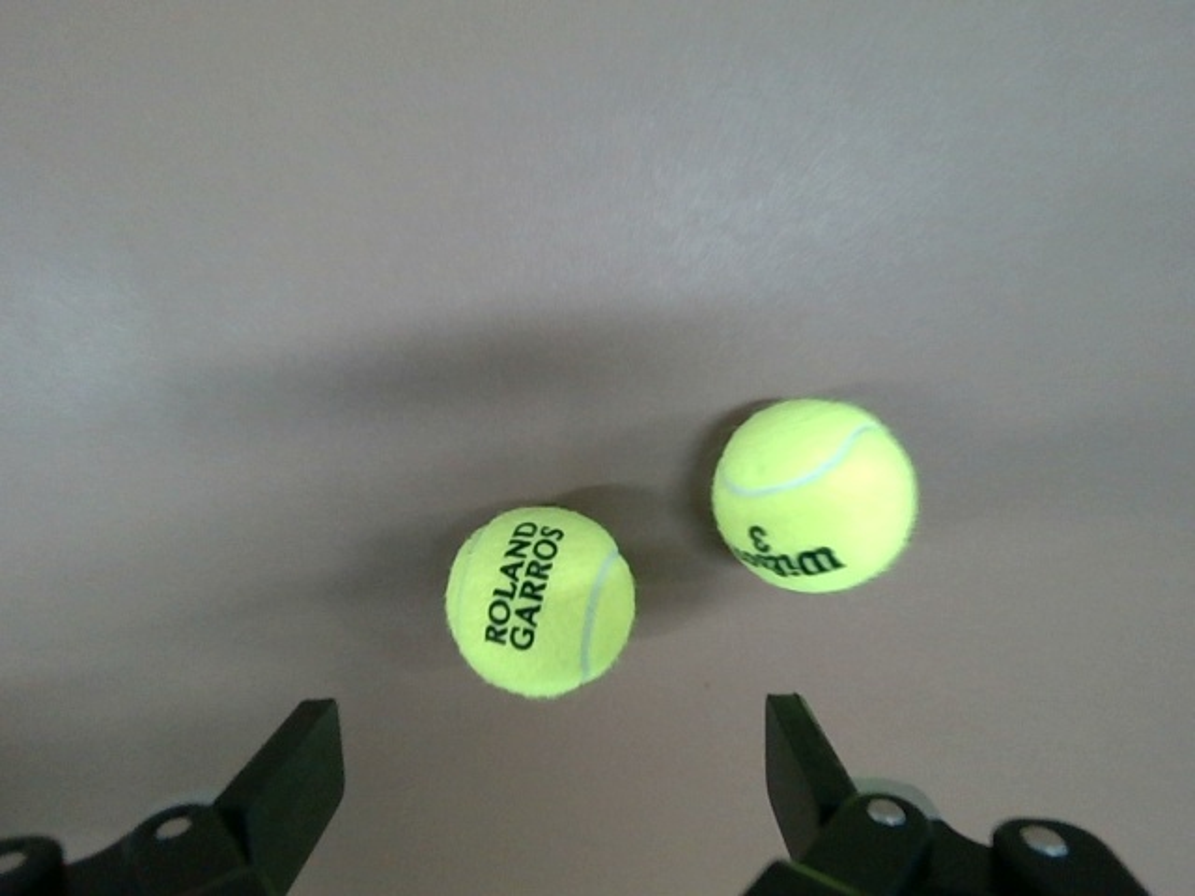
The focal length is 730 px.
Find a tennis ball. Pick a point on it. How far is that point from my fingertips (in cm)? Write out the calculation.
Where the fingertips would meet: at (554, 714), depth ~ 16.4 cm
Tennis ball: at (815, 484), depth ~ 22.5 cm
Forward = object depth - fingertip depth = 22.5 - 16.4 = 6.1 cm
Right of the fingertips ~ 7.7 cm
Down from the fingertips ~ -4.9 cm
Distance = sqrt(forward**2 + right**2 + down**2) = sqrt(6.1**2 + 7.7**2 + (-4.9)**2) = 11.0 cm
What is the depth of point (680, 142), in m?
0.258
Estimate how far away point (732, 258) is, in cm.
26.6
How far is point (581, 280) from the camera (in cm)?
27.0
